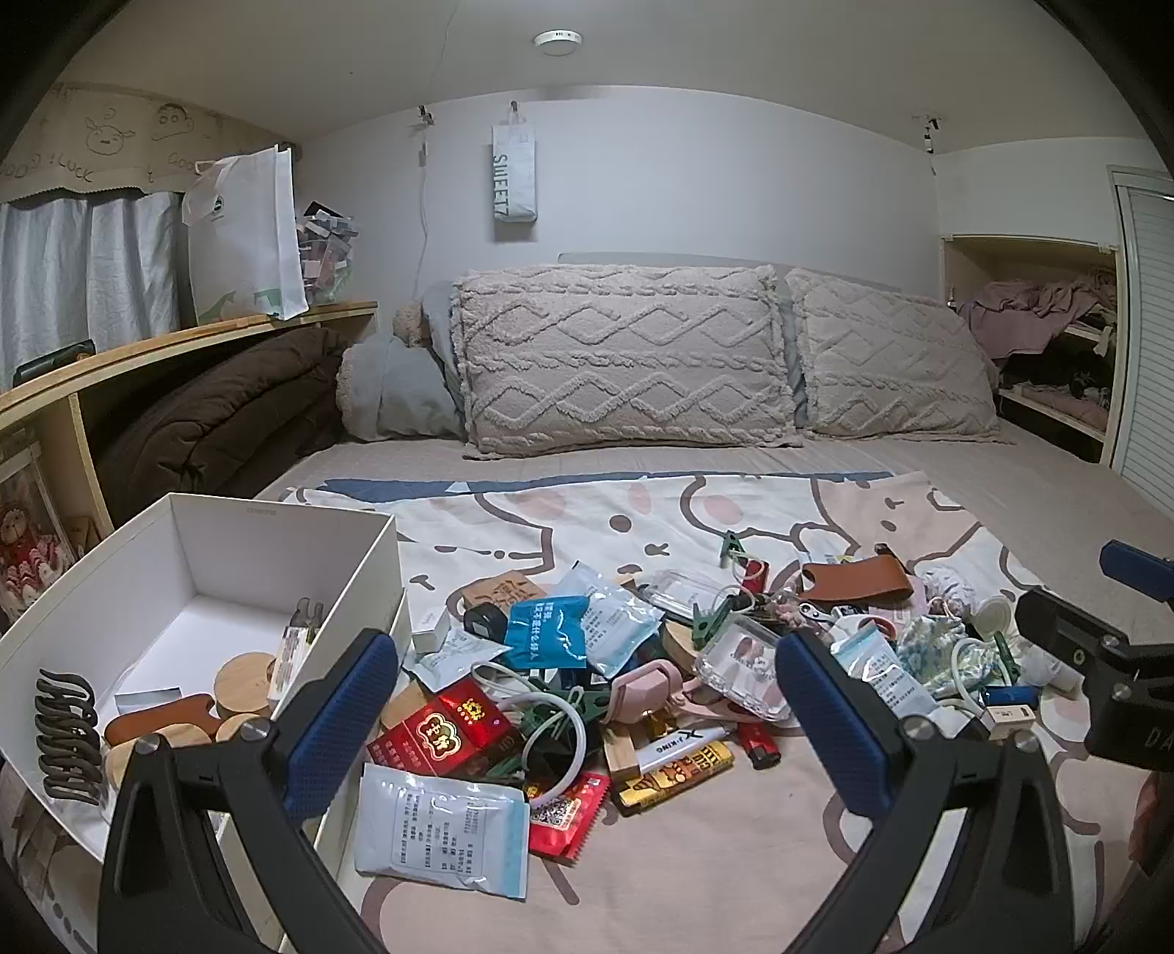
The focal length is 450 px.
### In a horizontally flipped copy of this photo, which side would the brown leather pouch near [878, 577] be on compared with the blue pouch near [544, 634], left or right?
left

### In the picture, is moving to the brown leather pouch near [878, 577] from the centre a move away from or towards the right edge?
towards

